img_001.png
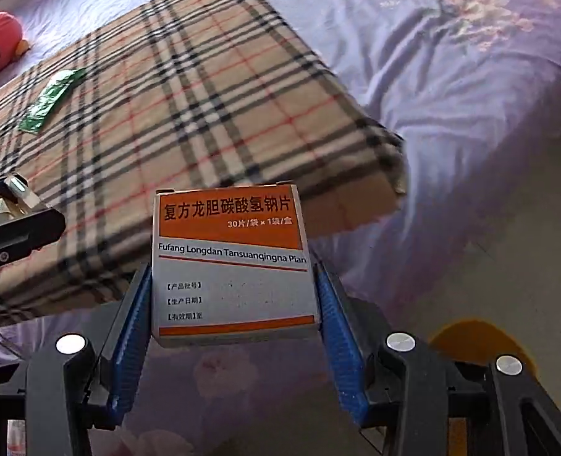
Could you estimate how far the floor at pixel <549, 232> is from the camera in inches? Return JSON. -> {"answer_in": 34}
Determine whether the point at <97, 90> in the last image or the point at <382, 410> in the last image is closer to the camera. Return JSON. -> {"answer": "point at <382, 410> in the last image"}
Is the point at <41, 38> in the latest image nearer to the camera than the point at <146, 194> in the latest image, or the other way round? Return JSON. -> {"answer": "point at <146, 194> in the latest image"}
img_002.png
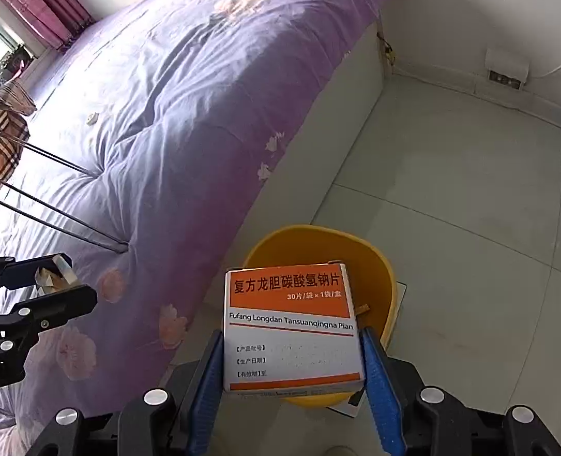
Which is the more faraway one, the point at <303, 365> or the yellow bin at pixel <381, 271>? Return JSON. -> {"answer": "yellow bin at pixel <381, 271>"}
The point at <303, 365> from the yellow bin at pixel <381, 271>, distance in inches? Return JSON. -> {"answer_in": 13}
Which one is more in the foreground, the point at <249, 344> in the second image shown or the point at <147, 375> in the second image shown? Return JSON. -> {"answer": "point at <249, 344> in the second image shown"}
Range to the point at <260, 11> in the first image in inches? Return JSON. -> {"answer_in": 13}
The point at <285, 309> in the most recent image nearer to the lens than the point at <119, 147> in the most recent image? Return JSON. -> {"answer": true}
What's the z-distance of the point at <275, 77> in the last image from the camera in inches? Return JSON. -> {"answer_in": 19}
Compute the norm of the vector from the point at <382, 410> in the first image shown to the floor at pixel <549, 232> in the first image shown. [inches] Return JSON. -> {"answer_in": 43}
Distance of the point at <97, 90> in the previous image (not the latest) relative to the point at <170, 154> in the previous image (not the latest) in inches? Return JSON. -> {"answer_in": 6}
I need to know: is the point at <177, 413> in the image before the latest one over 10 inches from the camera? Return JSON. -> {"answer": true}
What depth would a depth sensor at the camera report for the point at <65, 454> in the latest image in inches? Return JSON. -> {"answer_in": 2}
